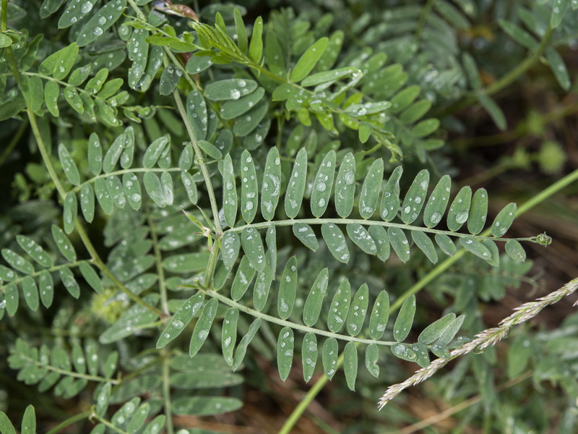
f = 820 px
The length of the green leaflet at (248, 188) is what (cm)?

2.0

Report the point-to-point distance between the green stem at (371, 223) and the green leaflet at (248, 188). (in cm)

3.6

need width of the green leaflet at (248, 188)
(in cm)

0.5

